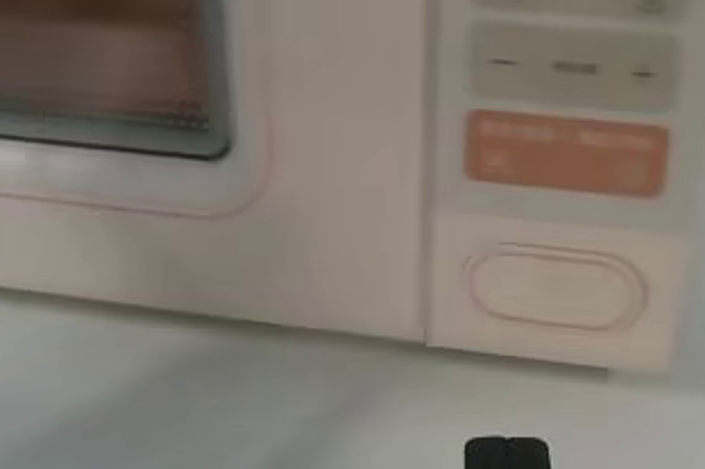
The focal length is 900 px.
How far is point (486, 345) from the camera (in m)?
0.292
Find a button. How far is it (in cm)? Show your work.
Pixel: (524, 284)
Opposite edges: (471, 280), (642, 297)
Apparent size = sqrt((642 - 471)^2 + (297 - 280)^2) = 172 px
True size: about 5.3 cm
Distance = focal length * true size / apparent size = 900 * 5.3 / 172 = 27.7 cm
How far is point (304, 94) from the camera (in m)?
0.266
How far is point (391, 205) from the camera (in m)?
0.276
